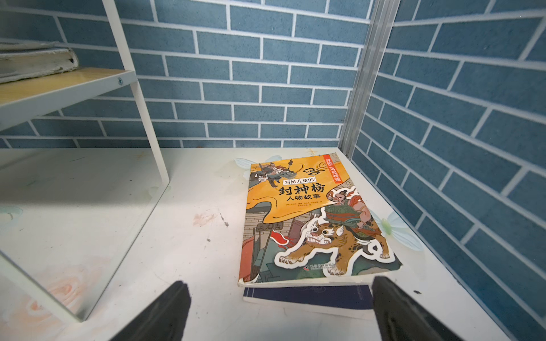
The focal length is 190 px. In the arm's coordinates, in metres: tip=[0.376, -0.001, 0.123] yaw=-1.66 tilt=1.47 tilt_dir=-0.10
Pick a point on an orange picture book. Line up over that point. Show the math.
Orange picture book: at (310, 218)
Spot straight below the gripper: below the image
Gap right in the image ≈ 0.054 m
Gap up in the image ≈ 0.145 m
Image right, in the arm's axes = (cos(yaw), sin(yaw)) = (cos(-1.66), sin(-1.66)) = (-0.089, -0.996)
Image up, in the arm's axes = (-sin(yaw), cos(yaw)) = (0.996, -0.089)
Move = gap right * image right + gap up * image up = 0.054 * (-0.089, -0.996) + 0.145 * (0.996, -0.089) = (0.140, -0.067) m
New position = tip + move = (0.376, -0.001) + (0.140, -0.067) = (0.516, -0.068) m
Length of the move = sqrt(0.140^2 + (-0.067)^2) = 0.155 m
Lined up to begin with (within 0.02 m)? 0.155 >= 0.02, so no
